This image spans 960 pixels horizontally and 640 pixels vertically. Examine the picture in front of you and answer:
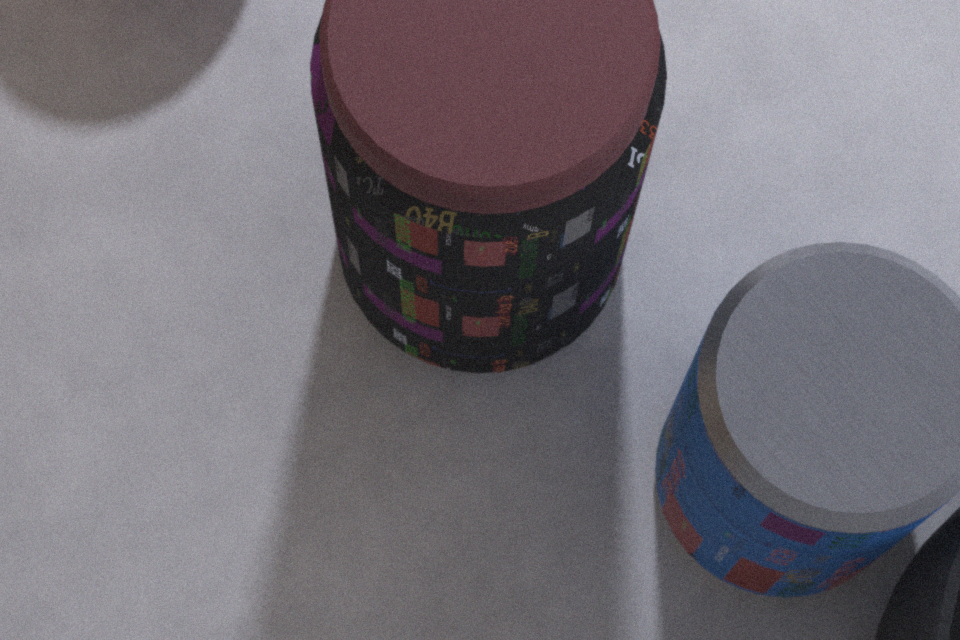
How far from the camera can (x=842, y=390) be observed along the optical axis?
0.468 meters

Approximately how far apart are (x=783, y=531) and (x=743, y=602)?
3.59 inches

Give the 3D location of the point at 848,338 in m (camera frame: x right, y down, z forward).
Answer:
(0.090, 0.005, 0.472)

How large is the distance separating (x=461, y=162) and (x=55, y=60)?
217mm

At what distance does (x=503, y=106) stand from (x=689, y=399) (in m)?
0.093

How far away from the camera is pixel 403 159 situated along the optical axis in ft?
1.453

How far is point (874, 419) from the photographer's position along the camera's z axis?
46.6 centimetres

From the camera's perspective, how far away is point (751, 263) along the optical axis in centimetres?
59.4

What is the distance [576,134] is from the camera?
0.445 m

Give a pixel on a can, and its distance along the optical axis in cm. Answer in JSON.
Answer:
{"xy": [815, 419], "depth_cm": 46.6}

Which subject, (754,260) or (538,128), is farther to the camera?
(754,260)

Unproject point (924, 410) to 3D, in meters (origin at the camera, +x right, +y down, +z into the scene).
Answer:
(0.108, 0.022, 0.467)

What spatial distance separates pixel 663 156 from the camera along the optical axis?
1.980 ft

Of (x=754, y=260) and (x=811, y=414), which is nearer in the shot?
(x=811, y=414)

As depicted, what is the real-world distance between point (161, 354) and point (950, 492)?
24.3 centimetres

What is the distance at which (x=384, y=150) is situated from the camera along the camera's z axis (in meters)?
0.444

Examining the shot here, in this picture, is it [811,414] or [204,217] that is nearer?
[811,414]

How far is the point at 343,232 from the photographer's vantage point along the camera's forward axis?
0.523 meters
